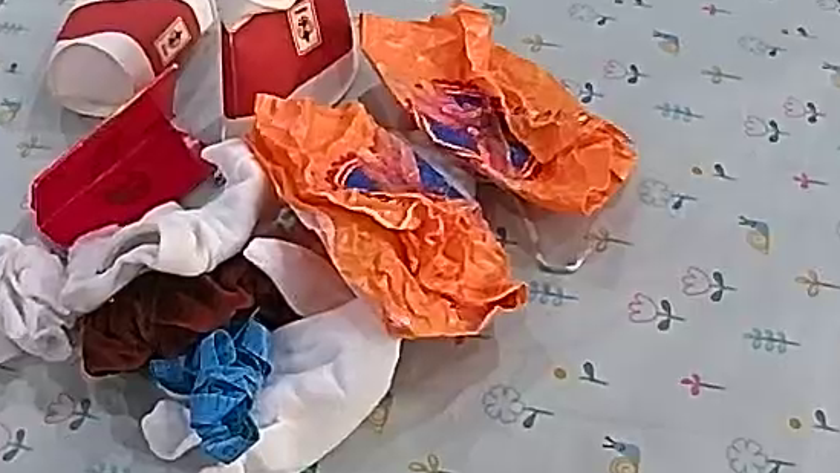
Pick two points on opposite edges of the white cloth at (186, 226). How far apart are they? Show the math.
True size ≈ 9.4 cm
Opposite edges: (66, 313), (260, 174)
Apparent size = √((260 − 66)² + (313 − 174)²) = 239 px
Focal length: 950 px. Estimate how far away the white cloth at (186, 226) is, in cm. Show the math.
Depth = focal length × true size ÷ apparent size = 950 × 9.4 ÷ 239 = 37.4 cm
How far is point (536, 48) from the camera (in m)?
0.498
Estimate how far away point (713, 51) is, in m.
0.491
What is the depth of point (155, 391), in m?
0.369
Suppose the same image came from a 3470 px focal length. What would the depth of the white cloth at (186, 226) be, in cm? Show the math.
Depth = focal length × true size ÷ apparent size = 3470 × 9.4 ÷ 239 = 136.5 cm
